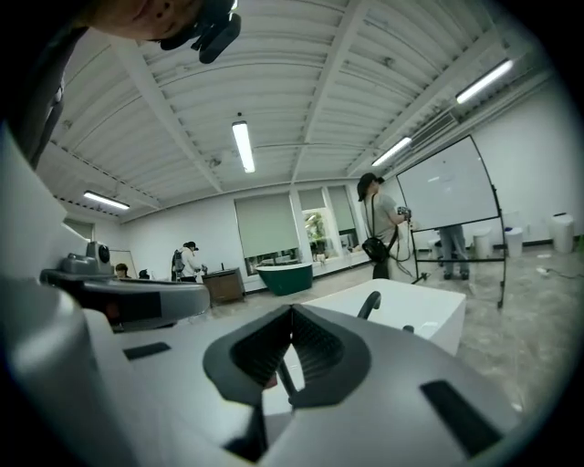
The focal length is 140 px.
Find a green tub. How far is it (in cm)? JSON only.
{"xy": [295, 277], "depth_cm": 278.1}
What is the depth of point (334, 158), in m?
3.041
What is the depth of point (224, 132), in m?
1.681
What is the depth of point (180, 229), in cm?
313.6
